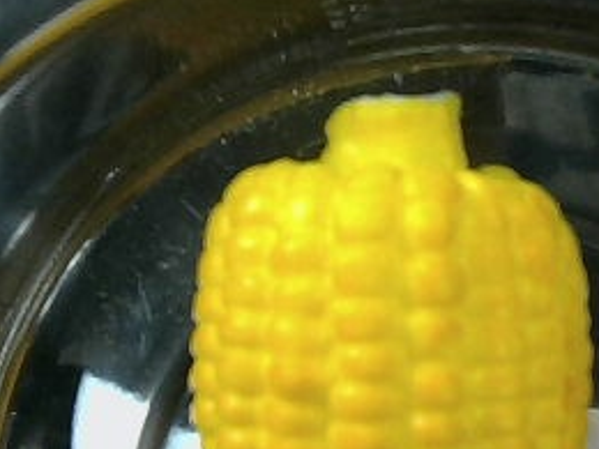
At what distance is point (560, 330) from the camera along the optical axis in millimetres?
133

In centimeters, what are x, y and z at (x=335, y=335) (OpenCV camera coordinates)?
(0.4, 1.3, 12.6)

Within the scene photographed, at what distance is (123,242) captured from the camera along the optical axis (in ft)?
0.64

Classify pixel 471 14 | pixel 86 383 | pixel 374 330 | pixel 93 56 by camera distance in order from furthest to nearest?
1. pixel 86 383
2. pixel 471 14
3. pixel 93 56
4. pixel 374 330

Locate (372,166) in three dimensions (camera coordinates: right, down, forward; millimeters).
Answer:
(9, -7, 129)

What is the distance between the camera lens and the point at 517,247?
12.9 cm

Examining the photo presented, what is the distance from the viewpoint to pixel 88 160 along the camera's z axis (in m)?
0.18

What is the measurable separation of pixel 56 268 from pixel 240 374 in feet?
0.23

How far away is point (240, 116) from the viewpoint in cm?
18.6

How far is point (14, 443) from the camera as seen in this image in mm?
197

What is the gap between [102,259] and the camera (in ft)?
0.64

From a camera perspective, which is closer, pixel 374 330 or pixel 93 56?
pixel 374 330

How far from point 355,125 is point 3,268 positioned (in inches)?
2.97

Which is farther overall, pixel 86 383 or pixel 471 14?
pixel 86 383

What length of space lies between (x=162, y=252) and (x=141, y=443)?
3.9 cm

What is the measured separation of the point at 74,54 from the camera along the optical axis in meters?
0.15

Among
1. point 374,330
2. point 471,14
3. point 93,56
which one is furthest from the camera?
point 471,14

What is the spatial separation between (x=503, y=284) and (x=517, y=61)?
0.07 m

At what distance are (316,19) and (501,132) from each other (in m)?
0.05

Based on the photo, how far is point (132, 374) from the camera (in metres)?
0.20

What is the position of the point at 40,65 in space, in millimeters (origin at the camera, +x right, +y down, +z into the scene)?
(-35, -22, 146)

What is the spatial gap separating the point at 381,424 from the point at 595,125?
88 millimetres
